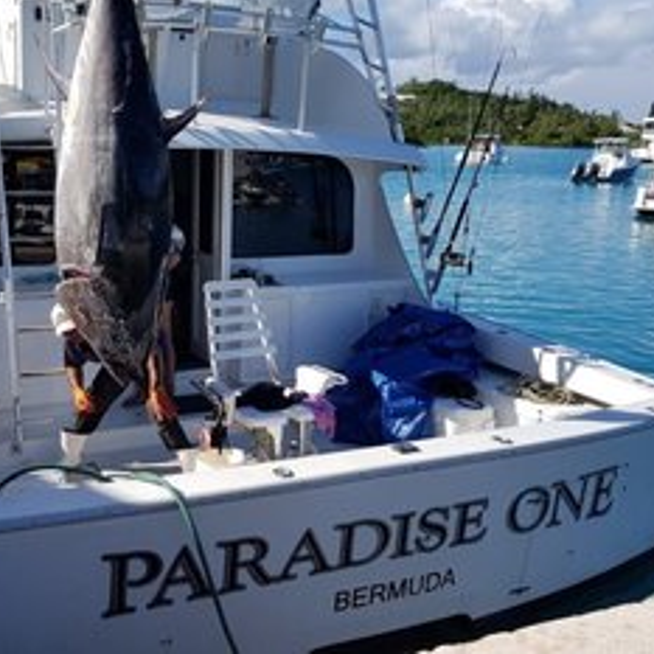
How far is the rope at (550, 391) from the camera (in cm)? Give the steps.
Endpoints: (516, 383), (585, 403)
True span ≈ 39.2 cm
Apparent span = √((585 - 516)² + (403 - 383)²) = 72 px
Focal length ≈ 920 px
Distance from the camera = focal length · true span / apparent span = 920 · 39.2 / 72 = 500.9 cm
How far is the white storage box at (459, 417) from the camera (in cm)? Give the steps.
Endpoints: (432, 416), (495, 417)
True span ≈ 33.6 cm
Apparent span = √((495 - 432)² + (417 - 416)²) = 63 px
Distance from the camera = focal length · true span / apparent span = 920 · 33.6 / 63 = 490.7 cm
